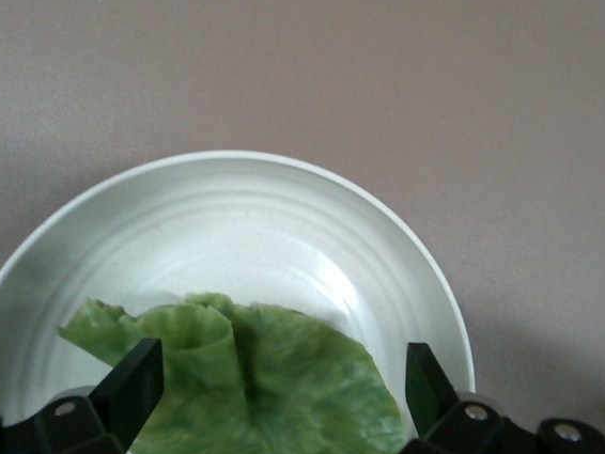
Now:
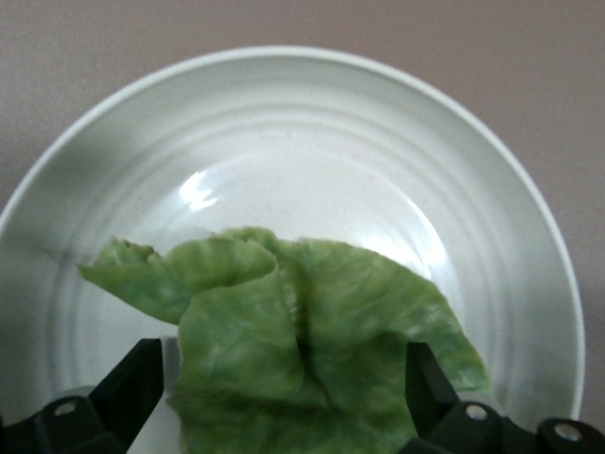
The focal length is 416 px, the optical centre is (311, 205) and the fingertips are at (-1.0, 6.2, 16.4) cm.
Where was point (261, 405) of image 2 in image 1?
[212, 449]
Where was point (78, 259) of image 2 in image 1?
[56, 312]
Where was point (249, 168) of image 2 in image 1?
[212, 241]
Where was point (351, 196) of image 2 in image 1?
[297, 267]
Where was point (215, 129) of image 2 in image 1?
[184, 208]
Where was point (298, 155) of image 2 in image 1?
[255, 232]
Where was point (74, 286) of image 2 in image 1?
[50, 339]
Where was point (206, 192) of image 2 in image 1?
[173, 260]
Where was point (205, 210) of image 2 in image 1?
[171, 276]
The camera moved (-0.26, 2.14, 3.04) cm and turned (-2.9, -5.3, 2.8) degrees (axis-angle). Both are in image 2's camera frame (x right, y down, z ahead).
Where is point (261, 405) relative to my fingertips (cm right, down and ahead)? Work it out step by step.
Same point in image 1: (212, 449)
Lens distortion: small, but the shift is too small to rely on once the turn is undone
Depth by eye ≈ 13.3 cm
Right of the camera = (x - centre x) · depth / focal length = (261 - 311) · 13.3 / 416 = -1.6 cm
Down from the camera = (y - centre y) · depth / focal length = (405 - 205) · 13.3 / 416 = 6.4 cm
Offset = (right, down, depth) - fingertips = (-1.6, 6.4, 13.3) - (-1.0, 6.2, 16.4) = (-0.6, 0.2, -3.1) cm
Is that point where the fingertips would close? maybe
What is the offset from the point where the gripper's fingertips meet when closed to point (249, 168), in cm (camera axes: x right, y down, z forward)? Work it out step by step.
Same point in image 1: (212, 241)
Lens distortion: small
Corrected for the turn = (212, 241) rotated by (2.9, 5.3, -2.8) degrees = (253, 223)
Disparity in y = 223 - 168 = 55 px
Pixels from centre = 223 - 205 = 18 px
Depth = (focal length · move down - pixels from centre · move ahead) / disparity = (416 · 2.14 - 18 · 3.04) / 55 = (890.24 - 54.72) / 55 = 835.52 / 55 = 15.2 cm
Right of the camera = (x - centre x) · depth / focal length = (249 - 311) · 15.2 / 416 = -2.3 cm
Down from the camera = (y - centre y) · depth / focal length = (168 - 205) · 15.2 / 416 = -1.4 cm
Offset = (right, down, depth) - fingertips = (-2.3, -1.4, 15.2) - (-1.0, 6.2, 16.4) = (-1.3, -7.6, -1.2) cm
Is that point where the fingertips would close? no
